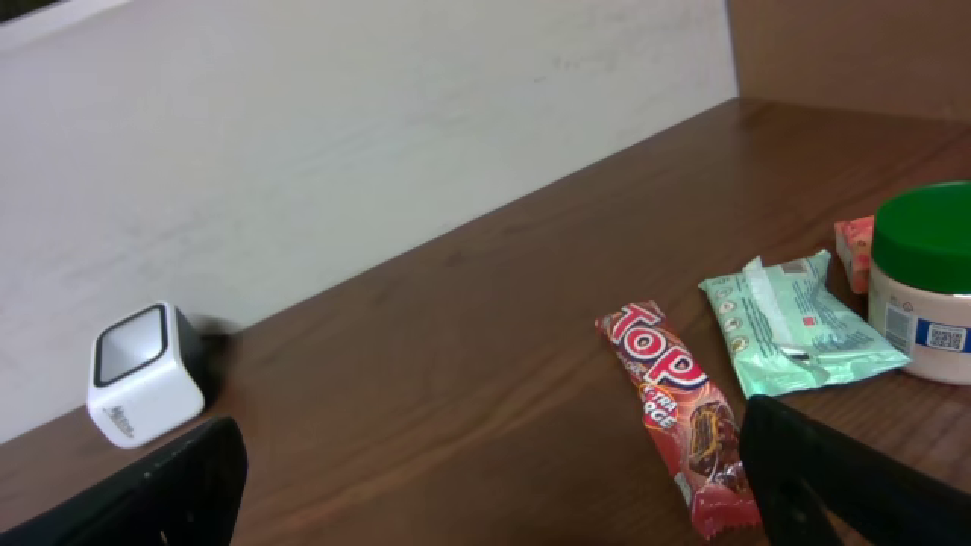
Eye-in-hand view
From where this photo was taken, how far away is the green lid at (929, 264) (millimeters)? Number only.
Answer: 205
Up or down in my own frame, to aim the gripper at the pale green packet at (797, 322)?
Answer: down
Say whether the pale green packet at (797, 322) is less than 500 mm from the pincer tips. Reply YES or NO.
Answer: YES
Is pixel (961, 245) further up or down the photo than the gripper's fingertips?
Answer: up
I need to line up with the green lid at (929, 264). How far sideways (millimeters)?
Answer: right: 188
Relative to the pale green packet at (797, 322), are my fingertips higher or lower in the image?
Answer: lower
